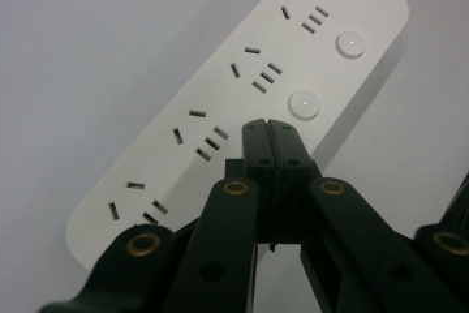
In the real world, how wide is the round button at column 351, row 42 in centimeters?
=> Approx. 1.5 cm
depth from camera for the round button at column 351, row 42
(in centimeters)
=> Approx. 14.4 cm
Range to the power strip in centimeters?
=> Approx. 14.0 cm
